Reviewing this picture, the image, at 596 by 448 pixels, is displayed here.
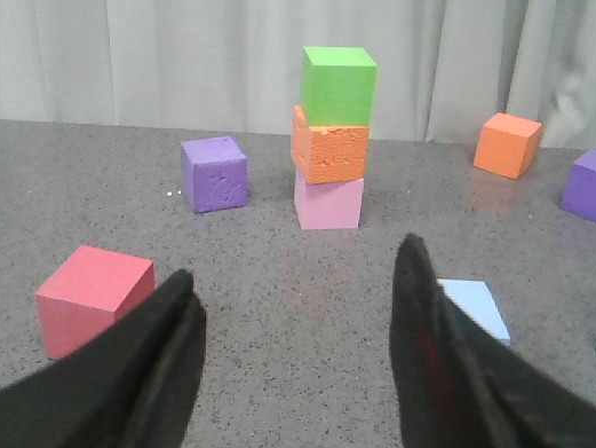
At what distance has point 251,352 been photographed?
0.447 meters

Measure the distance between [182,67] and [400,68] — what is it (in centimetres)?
29.6

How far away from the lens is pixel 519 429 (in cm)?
7.2

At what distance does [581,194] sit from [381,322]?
32.7cm

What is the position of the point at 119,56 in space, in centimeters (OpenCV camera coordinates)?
(-23.5, -22.0, 73.4)

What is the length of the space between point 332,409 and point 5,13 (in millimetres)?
632

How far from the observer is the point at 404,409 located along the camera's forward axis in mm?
112

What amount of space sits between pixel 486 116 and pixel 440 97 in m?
0.077

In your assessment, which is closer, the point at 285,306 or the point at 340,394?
the point at 340,394

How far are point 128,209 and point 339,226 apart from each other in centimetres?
22.7

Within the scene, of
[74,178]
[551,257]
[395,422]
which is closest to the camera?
[395,422]

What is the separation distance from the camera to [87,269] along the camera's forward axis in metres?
0.422

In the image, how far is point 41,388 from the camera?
74 mm

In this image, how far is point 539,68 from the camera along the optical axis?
749 mm

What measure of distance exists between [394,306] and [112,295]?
0.320m

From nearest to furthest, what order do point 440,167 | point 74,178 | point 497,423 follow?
point 497,423, point 74,178, point 440,167

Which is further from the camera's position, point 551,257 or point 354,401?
point 551,257

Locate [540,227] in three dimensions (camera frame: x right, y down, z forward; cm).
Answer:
(27.3, 0.4, 63.1)

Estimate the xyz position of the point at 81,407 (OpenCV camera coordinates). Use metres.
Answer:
(-0.026, 0.022, 0.071)

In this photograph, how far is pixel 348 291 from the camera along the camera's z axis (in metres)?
0.517

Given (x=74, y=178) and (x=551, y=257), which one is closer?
(x=551, y=257)

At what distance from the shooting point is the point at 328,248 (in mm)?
571

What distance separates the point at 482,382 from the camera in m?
0.081
